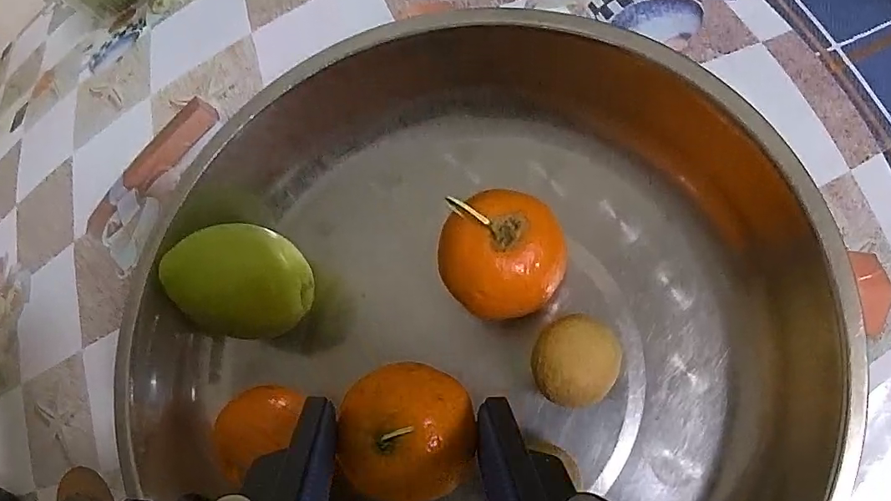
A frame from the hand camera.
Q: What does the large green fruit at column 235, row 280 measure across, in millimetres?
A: approximately 39mm
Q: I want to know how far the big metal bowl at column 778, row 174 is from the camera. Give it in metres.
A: approximately 0.111m
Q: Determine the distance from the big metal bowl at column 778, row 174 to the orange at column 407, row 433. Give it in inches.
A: approximately 4.8in
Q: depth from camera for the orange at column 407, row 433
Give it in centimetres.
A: approximately 11.6cm
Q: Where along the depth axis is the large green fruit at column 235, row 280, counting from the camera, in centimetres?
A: approximately 15.4cm
